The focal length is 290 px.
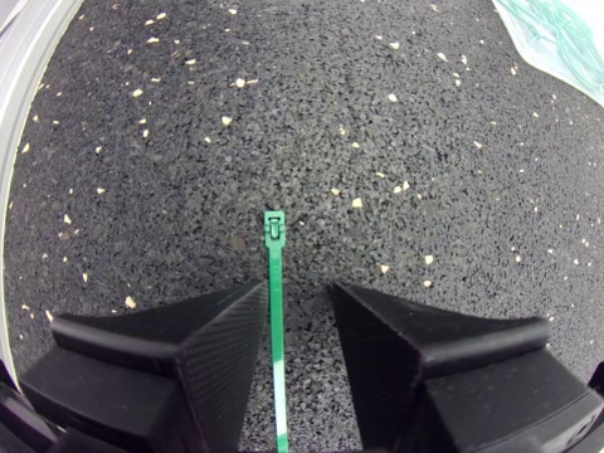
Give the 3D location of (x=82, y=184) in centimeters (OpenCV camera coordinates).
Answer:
(-11.3, -2.0, 11.4)

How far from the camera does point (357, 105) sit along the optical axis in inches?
5.03

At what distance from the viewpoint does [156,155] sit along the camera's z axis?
0.119 m

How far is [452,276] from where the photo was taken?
12.2cm

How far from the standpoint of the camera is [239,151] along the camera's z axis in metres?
0.121

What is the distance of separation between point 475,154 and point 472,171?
0.011 meters

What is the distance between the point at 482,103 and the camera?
0.135 meters

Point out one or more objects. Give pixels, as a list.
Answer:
- cable tie (274,253)

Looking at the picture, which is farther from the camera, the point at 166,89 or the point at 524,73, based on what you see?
the point at 524,73

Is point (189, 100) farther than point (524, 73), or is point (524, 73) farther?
point (524, 73)

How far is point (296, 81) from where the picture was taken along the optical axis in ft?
0.417

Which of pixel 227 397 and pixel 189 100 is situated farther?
pixel 189 100

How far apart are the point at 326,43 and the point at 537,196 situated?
0.155m

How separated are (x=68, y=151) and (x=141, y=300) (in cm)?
9.3

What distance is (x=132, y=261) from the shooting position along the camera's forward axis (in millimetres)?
113

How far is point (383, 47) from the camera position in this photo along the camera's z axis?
133 millimetres

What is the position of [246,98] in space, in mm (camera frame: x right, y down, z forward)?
(-27, -60, 124)
